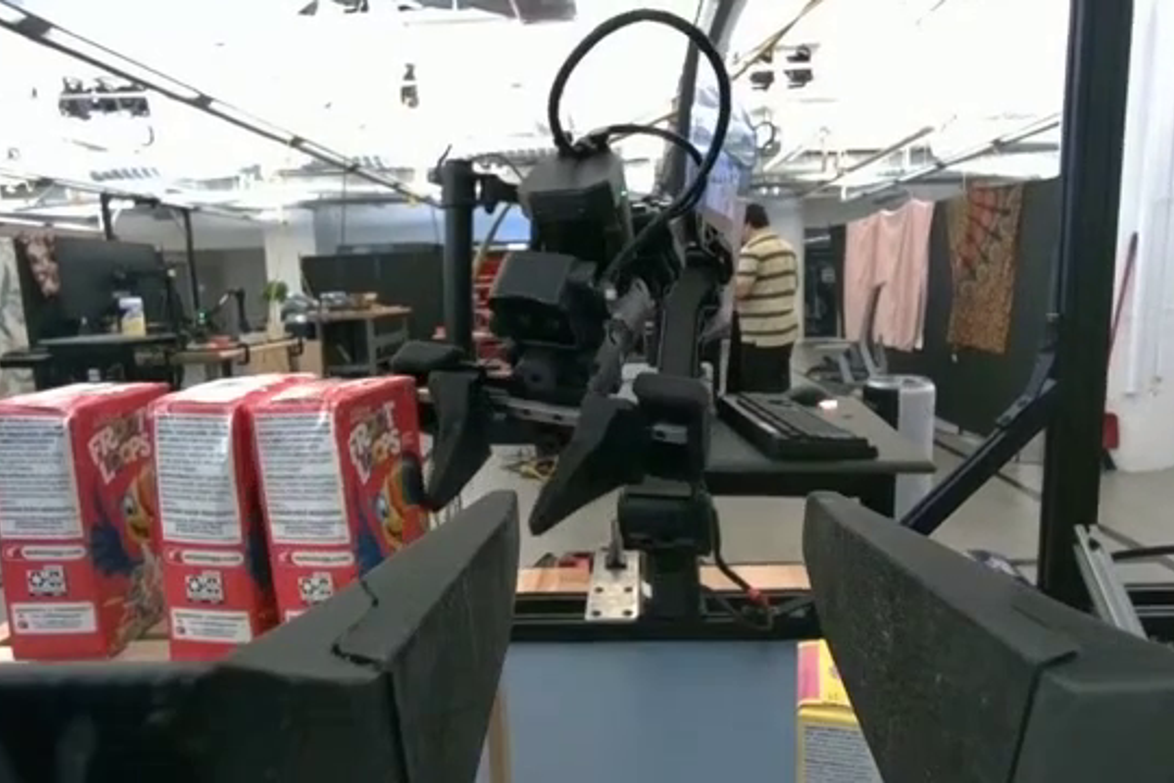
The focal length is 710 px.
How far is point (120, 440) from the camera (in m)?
0.330
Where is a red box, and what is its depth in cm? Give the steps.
Location: (335, 425)
Endpoints: (265, 504), (401, 489)
Span in pixels = sqrt((401 - 265)^2 + (504 - 489)^2) = 137 px
Physical span: about 5.8 cm
Depth = focal length * physical span / span in pixels = 710 * 5.8 / 137 = 30.1 cm
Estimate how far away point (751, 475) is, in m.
1.057
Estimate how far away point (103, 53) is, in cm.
353.9
